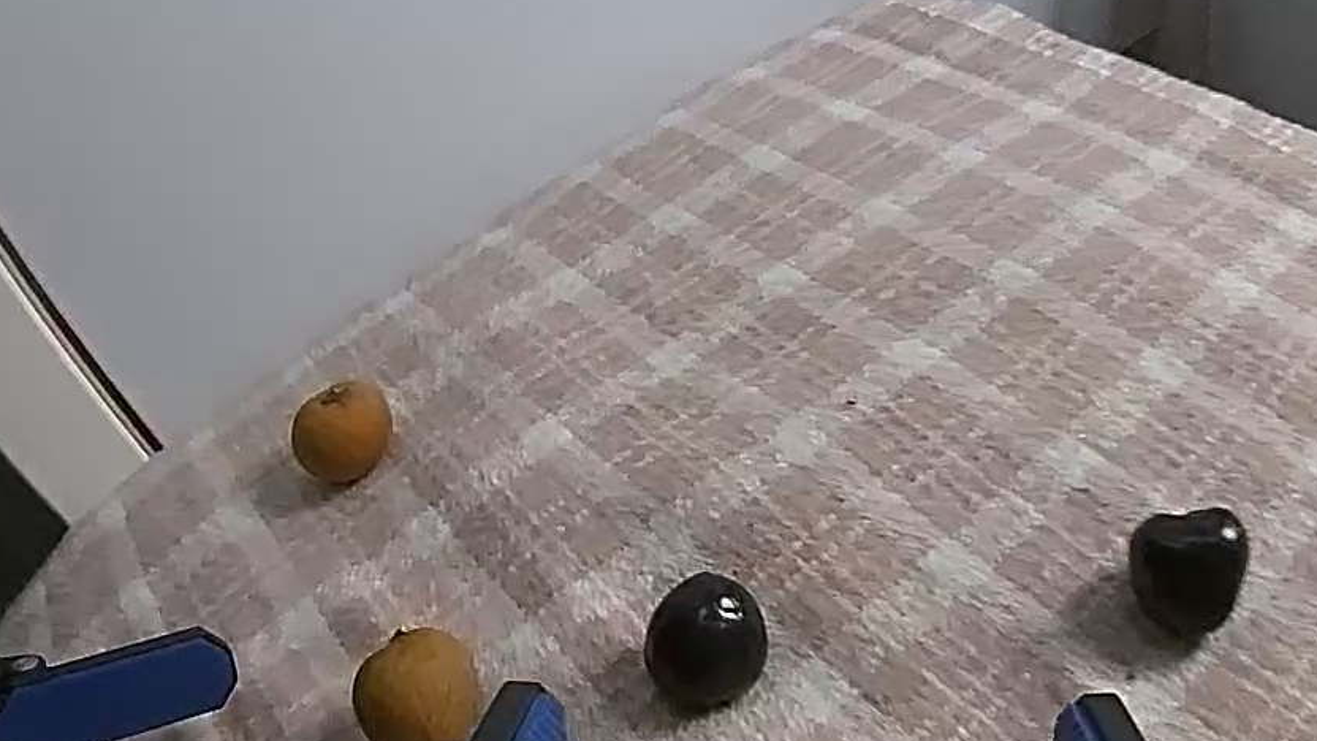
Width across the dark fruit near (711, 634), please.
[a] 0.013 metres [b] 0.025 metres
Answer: b
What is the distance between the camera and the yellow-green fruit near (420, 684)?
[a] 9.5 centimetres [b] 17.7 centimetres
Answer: b
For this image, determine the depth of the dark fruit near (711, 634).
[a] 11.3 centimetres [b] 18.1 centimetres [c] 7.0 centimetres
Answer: b
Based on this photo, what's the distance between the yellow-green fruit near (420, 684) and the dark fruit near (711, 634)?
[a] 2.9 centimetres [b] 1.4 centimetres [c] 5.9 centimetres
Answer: c
